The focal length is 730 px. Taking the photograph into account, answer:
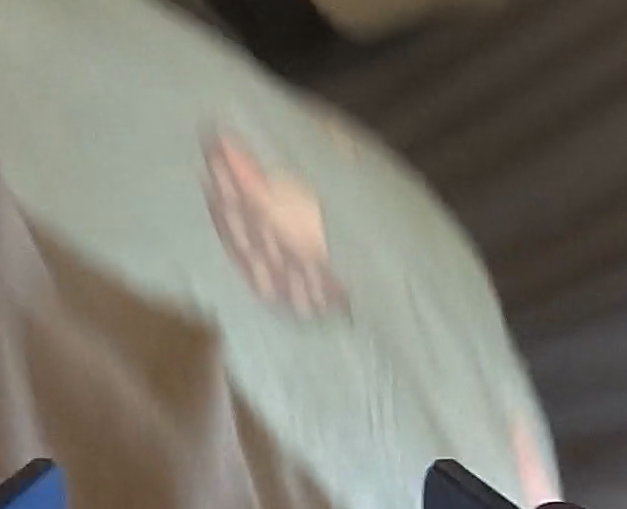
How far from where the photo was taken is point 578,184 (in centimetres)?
150.6

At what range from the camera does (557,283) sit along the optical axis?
147.9 cm

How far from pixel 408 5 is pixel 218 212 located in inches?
46.85

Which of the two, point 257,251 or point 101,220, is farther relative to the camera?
point 257,251

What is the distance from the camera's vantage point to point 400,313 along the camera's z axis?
0.615m

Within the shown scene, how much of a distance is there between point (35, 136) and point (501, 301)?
1312mm

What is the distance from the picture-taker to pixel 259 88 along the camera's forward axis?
57.2 centimetres

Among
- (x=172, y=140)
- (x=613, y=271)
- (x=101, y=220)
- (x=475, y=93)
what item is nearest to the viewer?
(x=101, y=220)

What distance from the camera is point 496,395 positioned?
29.54 inches

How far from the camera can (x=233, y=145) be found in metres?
0.493

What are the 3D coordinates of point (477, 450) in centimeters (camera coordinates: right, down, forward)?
(14.6, 17.0, 62.5)

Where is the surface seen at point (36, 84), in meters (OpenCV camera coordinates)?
(-0.141, -0.090, 0.357)

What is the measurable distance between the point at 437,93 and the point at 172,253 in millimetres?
1444

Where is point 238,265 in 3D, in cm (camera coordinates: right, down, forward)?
(-4.4, 0.6, 43.4)

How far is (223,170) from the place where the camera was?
1.539 ft

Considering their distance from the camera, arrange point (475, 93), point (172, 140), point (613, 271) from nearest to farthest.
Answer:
point (172, 140)
point (613, 271)
point (475, 93)

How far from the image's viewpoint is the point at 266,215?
490 mm

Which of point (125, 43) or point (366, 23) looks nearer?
point (125, 43)

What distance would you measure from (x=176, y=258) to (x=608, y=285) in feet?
4.066

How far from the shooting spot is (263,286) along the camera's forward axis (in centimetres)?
44.8

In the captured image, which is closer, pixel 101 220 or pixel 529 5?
pixel 101 220

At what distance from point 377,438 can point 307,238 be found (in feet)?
0.487

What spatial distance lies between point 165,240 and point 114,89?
100 mm
